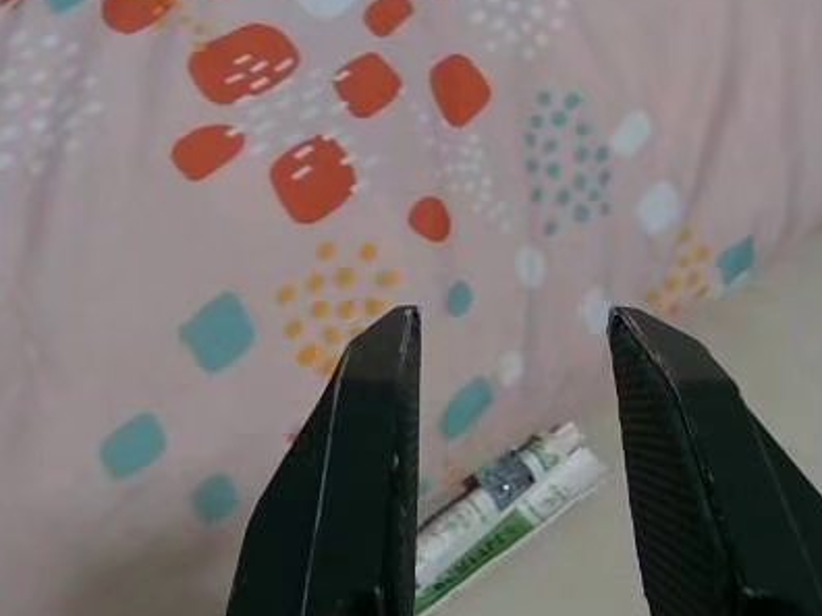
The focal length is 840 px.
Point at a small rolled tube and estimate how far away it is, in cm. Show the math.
Pixel: (511, 509)
Edge pixels: (471, 489), (514, 546)
Apparent size = sqrt((514 - 471)**2 + (546 - 489)**2) = 71 px
Physical size ~ 3.5 cm
Depth = focal length * physical size / apparent size = 840 * 3.5 / 71 = 41.4 cm
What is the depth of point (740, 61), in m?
0.422
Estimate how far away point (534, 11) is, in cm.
39.8
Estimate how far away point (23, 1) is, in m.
0.352
